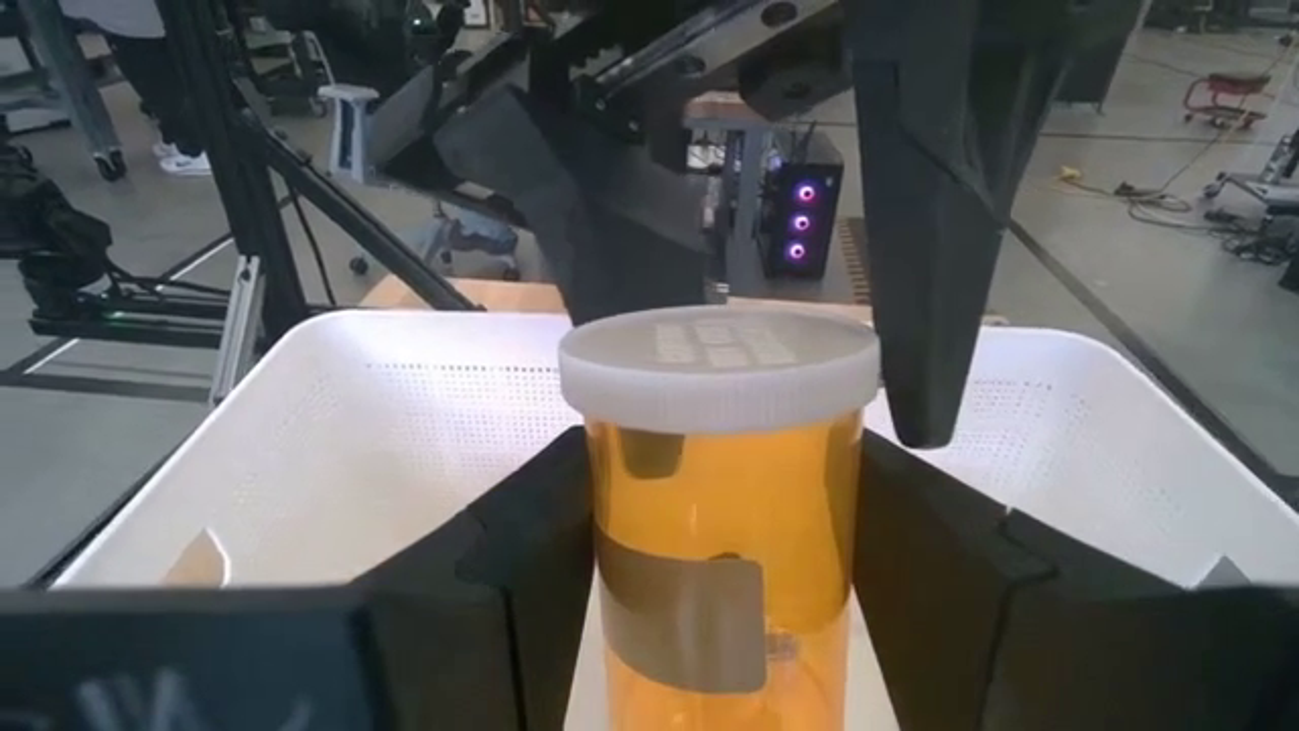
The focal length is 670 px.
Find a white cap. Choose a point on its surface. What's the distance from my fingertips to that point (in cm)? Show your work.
Where the fingertips would meet: pixel (717, 481), depth: about 10.9 cm
White cap: pixel (719, 370), depth: about 8.2 cm
Ahead = object depth - fingertip depth = 8.2 - 10.9 = -2.7 cm
Right of the fingertips: about -0.2 cm
Down from the fingertips: about -1.8 cm
Total distance = sqrt(ahead^2 + right^2 + down^2) = sqrt((-2.7)^2 + (-0.2)^2 + (-1.8)^2) = 3.3 cm
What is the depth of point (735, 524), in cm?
8.5
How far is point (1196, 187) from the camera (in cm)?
294.8
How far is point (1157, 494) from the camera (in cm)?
27.7
